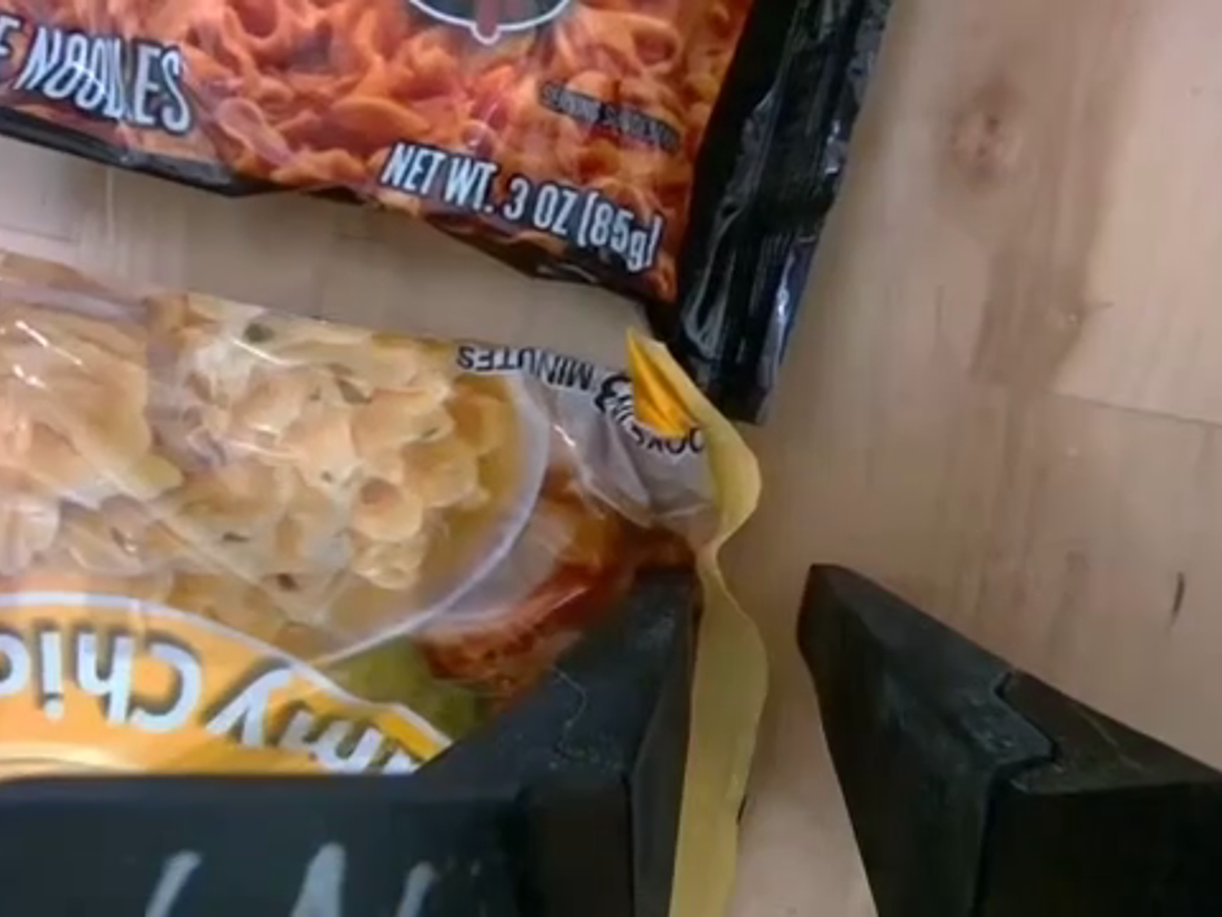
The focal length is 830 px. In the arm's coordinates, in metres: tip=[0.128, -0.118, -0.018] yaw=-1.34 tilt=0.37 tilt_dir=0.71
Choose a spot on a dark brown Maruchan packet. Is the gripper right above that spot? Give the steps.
Dark brown Maruchan packet: pixel (609, 136)
Going straight down, the gripper lands at: (757, 611)
Offset right in the image ≈ -0.012 m
Offset up in the image ≈ 0.053 m
Image right, in the arm's axes = (cos(yaw), sin(yaw)) = (cos(-1.34), sin(-1.34)) = (0.229, -0.973)
Image up, in the arm's axes = (-sin(yaw), cos(yaw)) = (0.973, 0.229)
Move = offset right × image right + offset up × image up = -0.012 × (0.229, -0.973) + 0.053 × (0.973, 0.229) = (0.049, 0.024) m
New position = tip + move = (0.128, -0.118) + (0.049, 0.024) = (0.177, -0.094) m
Distance to move = √(0.049² + 0.024²) = 0.055 m
Lined up (within 0.02 m)? 0.055 ≥ 0.02, so no
